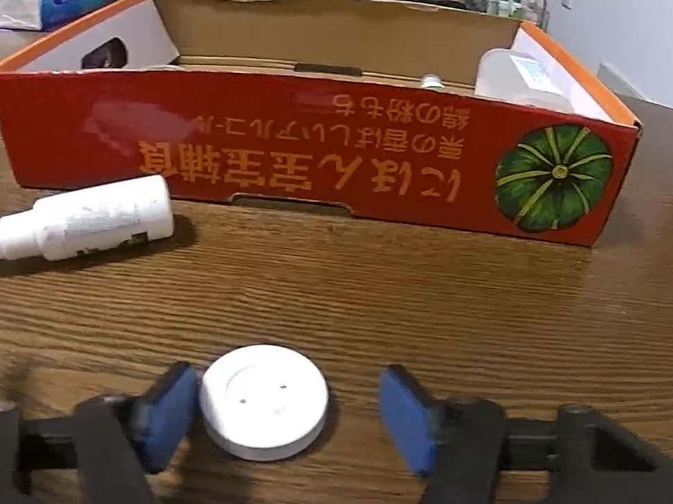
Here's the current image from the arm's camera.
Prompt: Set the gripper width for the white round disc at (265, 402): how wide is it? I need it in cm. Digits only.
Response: 3.8

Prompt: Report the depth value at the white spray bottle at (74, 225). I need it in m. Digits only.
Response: 0.208

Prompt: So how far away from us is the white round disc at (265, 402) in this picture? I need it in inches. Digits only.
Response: 5.7

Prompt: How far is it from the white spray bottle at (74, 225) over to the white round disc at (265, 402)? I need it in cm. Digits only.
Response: 12.0

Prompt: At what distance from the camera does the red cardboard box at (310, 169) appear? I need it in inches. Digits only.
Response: 9.4

